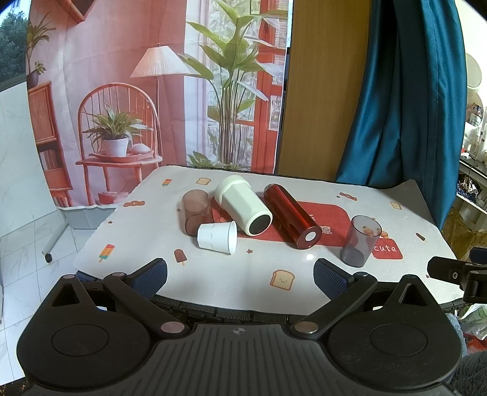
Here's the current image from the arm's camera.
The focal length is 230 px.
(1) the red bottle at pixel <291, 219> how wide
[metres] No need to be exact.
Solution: ~0.06 metres
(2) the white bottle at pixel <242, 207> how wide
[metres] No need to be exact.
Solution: ~0.07 metres
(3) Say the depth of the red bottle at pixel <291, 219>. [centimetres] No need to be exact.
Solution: ~49 centimetres
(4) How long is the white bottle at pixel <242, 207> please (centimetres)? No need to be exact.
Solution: ~15 centimetres
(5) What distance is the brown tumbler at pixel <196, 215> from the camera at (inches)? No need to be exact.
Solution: ~18 inches
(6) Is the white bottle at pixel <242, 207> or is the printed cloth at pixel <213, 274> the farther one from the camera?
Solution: the white bottle
